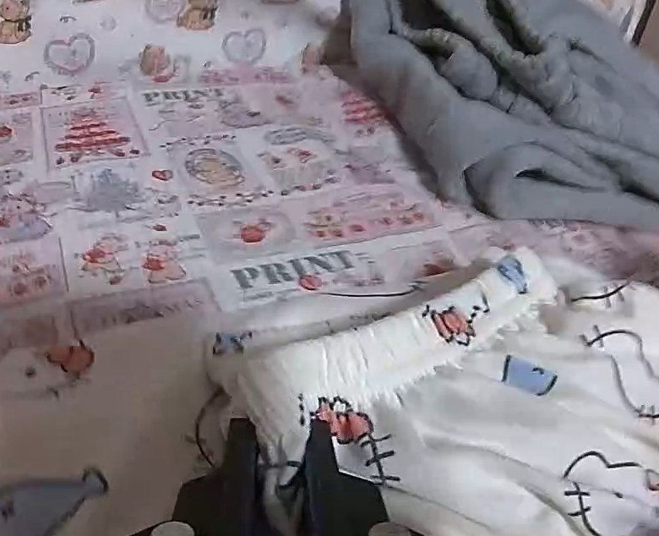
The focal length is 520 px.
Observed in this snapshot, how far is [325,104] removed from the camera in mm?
333

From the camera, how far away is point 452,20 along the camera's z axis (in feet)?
0.952

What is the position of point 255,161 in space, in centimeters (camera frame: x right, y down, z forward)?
(-3.7, -5.6, 26.4)

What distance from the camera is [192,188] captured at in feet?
0.772

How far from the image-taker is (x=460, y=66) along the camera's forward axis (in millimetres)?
278

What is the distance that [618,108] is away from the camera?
29.7 cm

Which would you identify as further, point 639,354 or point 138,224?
point 138,224

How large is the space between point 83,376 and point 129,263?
7.8 cm

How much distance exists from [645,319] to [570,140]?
0.159m

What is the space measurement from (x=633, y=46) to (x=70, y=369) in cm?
47.4

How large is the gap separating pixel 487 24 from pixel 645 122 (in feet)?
0.416

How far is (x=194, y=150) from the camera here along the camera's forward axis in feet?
0.850

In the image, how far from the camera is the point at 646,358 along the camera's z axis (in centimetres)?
14.8

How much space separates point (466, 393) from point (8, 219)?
193 mm

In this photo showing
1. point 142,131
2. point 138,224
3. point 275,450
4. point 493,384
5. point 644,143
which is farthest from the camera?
point 644,143

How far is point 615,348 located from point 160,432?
0.138 metres

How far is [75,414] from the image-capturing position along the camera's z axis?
4.44 inches

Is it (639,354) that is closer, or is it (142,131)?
(639,354)

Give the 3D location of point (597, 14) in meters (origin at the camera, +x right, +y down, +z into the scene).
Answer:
(0.248, -0.230, 0.387)

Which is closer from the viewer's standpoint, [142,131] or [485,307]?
[485,307]

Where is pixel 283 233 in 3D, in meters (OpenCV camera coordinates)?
(-0.020, -0.015, 0.225)

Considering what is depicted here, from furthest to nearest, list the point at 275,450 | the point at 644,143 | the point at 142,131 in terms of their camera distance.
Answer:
1. the point at 644,143
2. the point at 142,131
3. the point at 275,450

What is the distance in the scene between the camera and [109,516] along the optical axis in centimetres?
9.6
